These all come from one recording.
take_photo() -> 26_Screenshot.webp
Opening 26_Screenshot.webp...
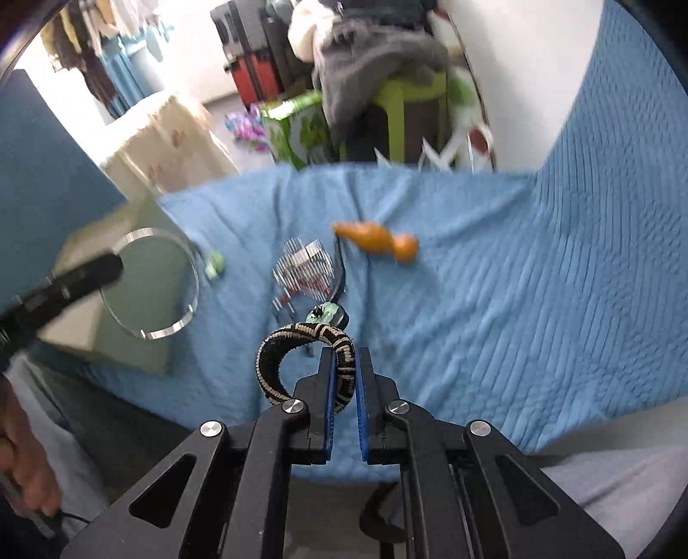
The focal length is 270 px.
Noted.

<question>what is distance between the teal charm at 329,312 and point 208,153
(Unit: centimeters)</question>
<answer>around 79.9 centimeters</answer>
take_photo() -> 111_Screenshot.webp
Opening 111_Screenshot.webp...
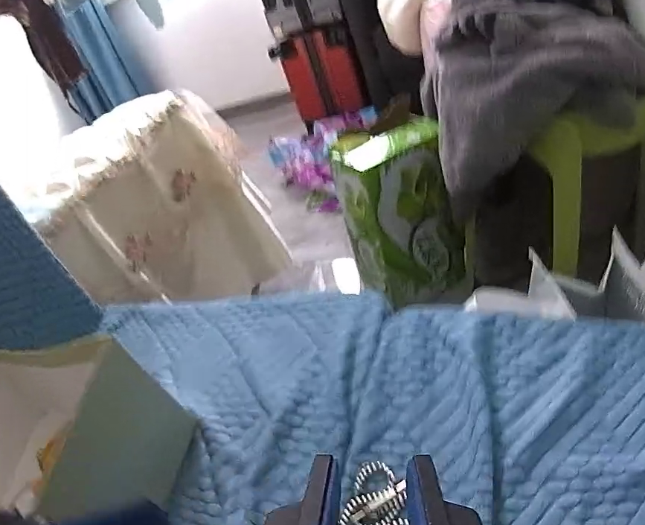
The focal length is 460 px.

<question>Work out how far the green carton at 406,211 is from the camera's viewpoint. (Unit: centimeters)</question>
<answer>around 77.8 centimeters</answer>
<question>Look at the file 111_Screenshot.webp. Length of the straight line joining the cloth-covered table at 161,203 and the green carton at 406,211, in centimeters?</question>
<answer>around 40.4 centimeters</answer>
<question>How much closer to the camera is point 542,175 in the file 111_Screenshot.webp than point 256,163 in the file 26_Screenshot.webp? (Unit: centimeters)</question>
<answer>42.2 centimeters</answer>
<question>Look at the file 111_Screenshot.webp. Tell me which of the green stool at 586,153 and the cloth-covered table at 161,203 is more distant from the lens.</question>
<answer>the cloth-covered table</answer>
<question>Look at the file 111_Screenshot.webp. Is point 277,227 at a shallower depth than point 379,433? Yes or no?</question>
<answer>no</answer>
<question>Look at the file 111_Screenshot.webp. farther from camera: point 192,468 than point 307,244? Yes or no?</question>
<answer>no</answer>
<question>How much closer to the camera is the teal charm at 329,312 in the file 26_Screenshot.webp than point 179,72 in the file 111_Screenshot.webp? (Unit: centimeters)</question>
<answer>211.1 centimeters</answer>
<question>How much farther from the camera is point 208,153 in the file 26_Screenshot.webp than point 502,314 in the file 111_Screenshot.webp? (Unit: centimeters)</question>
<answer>35.9 centimeters</answer>
